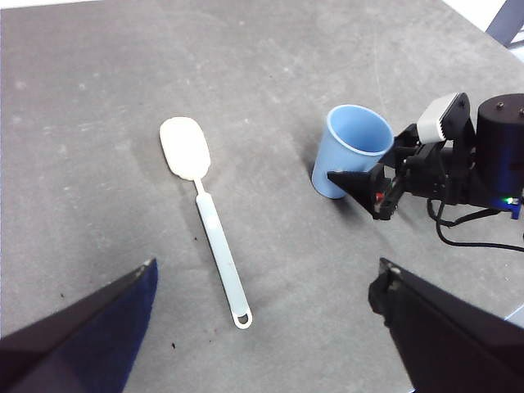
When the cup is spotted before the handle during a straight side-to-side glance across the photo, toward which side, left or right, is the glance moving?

Left.

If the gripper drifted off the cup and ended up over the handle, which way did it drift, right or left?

Left.

